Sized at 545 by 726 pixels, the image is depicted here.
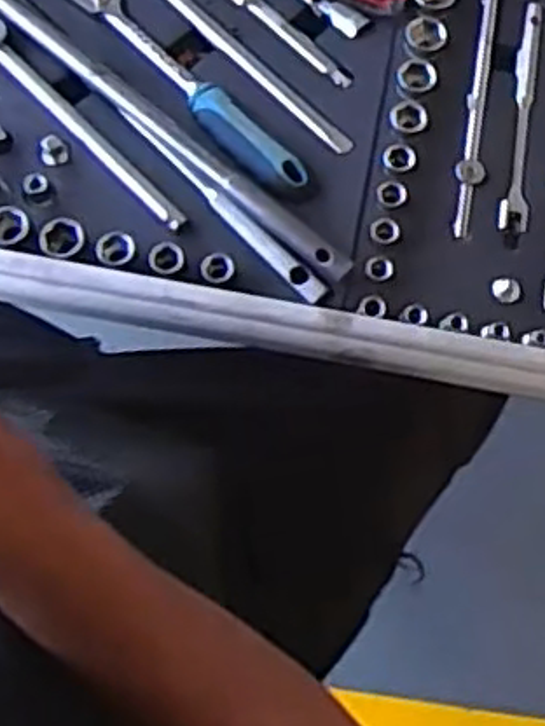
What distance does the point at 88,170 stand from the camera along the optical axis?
2.185ft

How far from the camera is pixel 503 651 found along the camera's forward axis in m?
1.47

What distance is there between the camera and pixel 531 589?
1507 millimetres

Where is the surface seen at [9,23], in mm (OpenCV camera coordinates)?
(-179, -230, 687)

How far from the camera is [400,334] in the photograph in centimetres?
60.4

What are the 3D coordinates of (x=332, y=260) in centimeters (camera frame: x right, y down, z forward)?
(3.7, -6.3, 63.6)

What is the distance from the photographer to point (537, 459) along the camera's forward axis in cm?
156.1

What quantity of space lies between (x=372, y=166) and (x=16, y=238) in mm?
228

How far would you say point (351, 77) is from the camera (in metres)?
0.69

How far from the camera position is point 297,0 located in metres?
0.71

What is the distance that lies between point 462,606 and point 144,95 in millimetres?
1039

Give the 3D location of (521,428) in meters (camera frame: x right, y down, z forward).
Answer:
(0.376, 0.096, 1.572)

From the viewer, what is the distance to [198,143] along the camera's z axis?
66.9 centimetres

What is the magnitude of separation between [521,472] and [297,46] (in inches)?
39.57

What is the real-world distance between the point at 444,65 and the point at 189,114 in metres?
0.18

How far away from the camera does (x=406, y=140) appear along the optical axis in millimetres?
667

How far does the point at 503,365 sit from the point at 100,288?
238 millimetres
